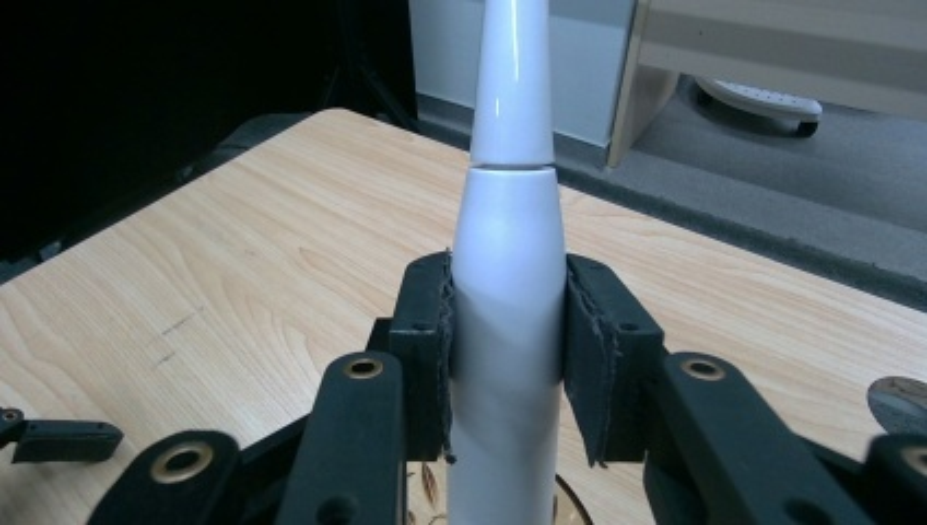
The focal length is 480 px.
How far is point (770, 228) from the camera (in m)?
1.254
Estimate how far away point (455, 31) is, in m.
1.542
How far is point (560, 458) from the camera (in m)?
0.248
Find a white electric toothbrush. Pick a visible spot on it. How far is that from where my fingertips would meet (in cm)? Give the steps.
Where the fingertips would meet: at (500, 289), depth: about 11.2 cm
White electric toothbrush: at (510, 252), depth: about 8.6 cm
Ahead = object depth - fingertip depth = 8.6 - 11.2 = -2.6 cm
Right of the fingertips: about 0.0 cm
Down from the fingertips: about -0.8 cm
Total distance = sqrt(ahead^2 + right^2 + down^2) = sqrt((-2.6)^2 + 0.0^2 + (-0.8)^2) = 2.7 cm
